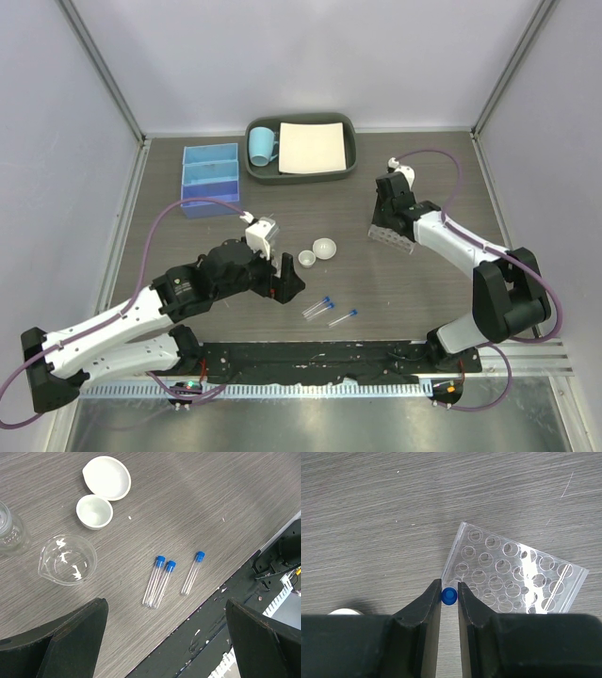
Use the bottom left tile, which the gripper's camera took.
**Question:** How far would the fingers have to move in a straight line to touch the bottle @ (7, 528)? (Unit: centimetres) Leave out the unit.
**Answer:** 16.6

